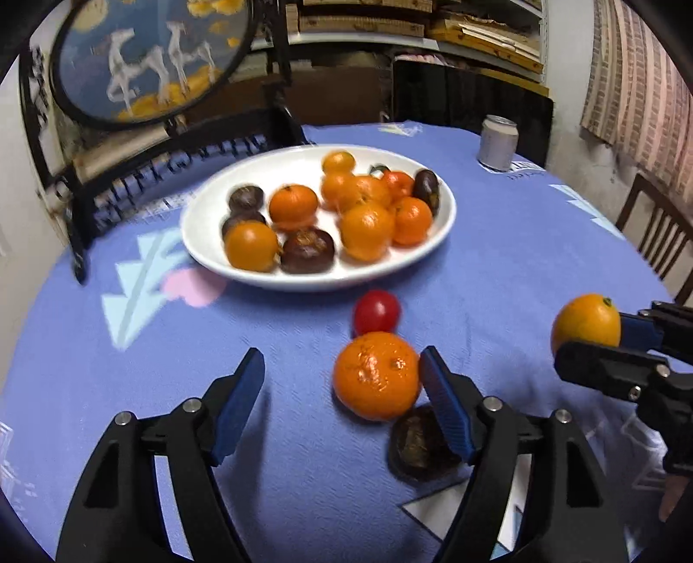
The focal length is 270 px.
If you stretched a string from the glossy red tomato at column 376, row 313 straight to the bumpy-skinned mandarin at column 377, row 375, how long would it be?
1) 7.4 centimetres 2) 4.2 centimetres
2
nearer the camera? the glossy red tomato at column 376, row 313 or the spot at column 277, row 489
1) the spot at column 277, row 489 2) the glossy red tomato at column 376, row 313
1
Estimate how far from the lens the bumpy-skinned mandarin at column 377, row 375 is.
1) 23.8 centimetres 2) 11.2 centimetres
2
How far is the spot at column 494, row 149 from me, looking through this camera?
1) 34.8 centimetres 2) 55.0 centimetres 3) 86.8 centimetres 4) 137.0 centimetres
1
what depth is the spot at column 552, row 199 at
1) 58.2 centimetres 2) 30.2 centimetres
2
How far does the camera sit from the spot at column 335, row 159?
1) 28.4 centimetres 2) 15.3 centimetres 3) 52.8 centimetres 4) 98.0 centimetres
1
